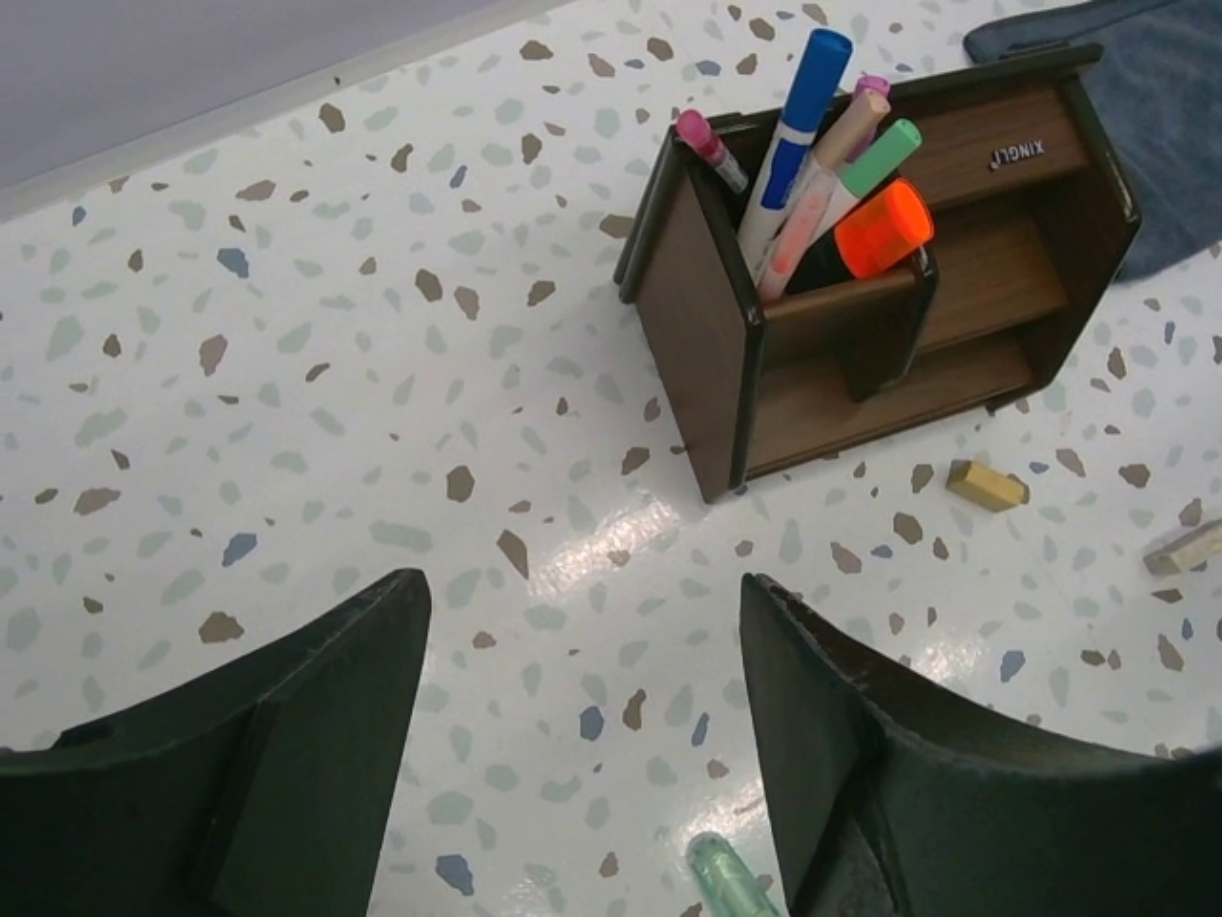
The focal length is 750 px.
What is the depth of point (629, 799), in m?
0.353
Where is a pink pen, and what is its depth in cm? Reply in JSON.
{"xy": [694, 128], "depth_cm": 25.1}
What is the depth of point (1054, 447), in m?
0.427
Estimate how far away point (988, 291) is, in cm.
34.4
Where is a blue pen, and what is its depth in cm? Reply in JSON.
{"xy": [825, 58], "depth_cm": 25.4}
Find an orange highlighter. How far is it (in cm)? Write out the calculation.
Pixel: (888, 228)
Opposite edges: (759, 288), (926, 209)
Size in the image = sqrt((926 - 759)^2 + (288 - 209)^2) = 185 px
Actual size: about 7.1 cm
Distance = focal length * actual size / size in the image = 750 * 7.1 / 185 = 28.8 cm
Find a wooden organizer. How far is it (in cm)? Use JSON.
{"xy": [804, 377], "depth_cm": 36.5}
